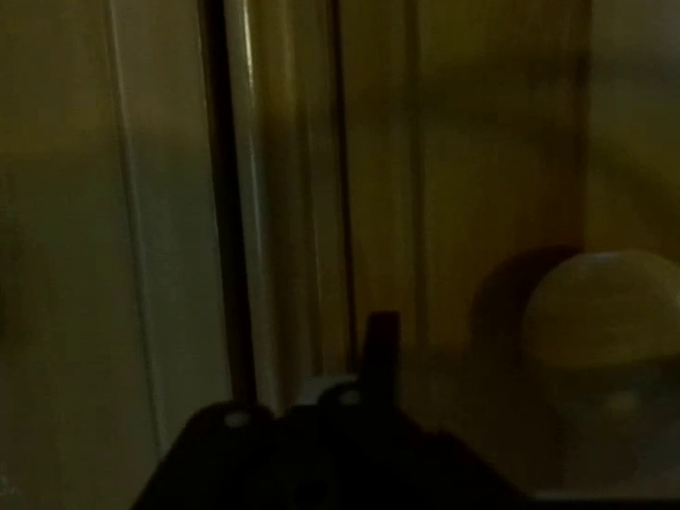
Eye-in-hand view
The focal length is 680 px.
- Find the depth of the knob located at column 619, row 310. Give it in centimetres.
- Around 14.9cm.
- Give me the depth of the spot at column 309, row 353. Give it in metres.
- The depth is 0.199m.
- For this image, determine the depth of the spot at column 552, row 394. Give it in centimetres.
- The camera is 16.0cm from the spot at column 552, row 394.
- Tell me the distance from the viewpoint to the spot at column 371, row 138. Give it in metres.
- Approximately 0.185m.
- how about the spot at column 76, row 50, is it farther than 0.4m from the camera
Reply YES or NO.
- NO
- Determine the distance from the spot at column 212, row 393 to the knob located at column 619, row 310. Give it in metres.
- About 0.122m, straight-line.
